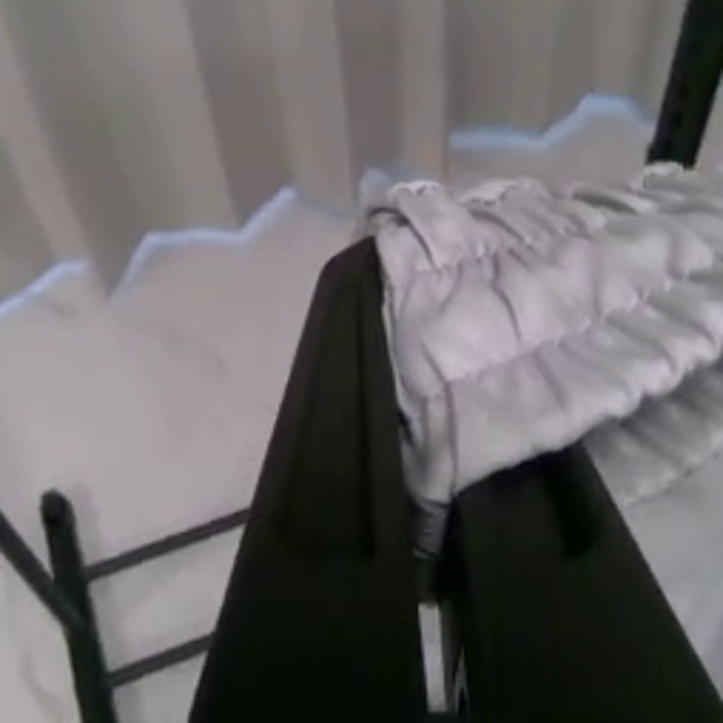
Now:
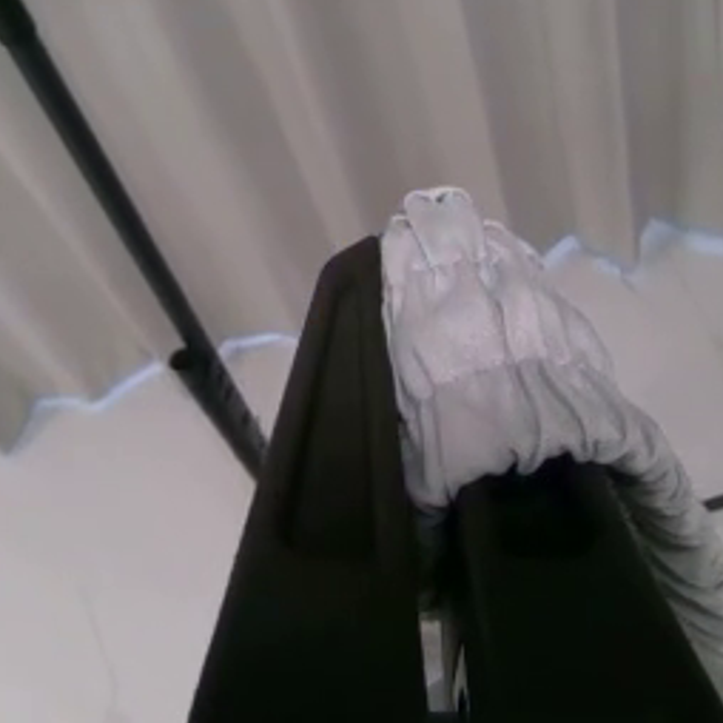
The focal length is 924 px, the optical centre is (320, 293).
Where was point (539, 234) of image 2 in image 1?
[255, 182]
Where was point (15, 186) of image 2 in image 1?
out of view
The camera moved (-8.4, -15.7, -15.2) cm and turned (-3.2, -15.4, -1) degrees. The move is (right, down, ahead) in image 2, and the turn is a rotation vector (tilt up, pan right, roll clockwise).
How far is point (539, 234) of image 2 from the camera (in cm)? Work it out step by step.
Same point in image 1: (255, 182)
Lens distortion: small
Corrected for the turn = (255, 182) rotated by (3.2, 15.4, 1) degrees = (509, 128)
Disparity in y = 128 - 234 = -106 px
Pixels from centre = 128 - 293 = -165 px
Depth = (focal length * move down - pixels from centre * move ahead) / disparity = (924 * (-15.7) - (-165) * (-15.2)) / (-106) = (-14506.8 - 2508) / (-106) = -17014.8 / (-106) = 160.5 cm
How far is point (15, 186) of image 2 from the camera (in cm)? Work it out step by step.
Same point in image 1: out of view, so can't triangulate
Depth ≈ 138.7 cm
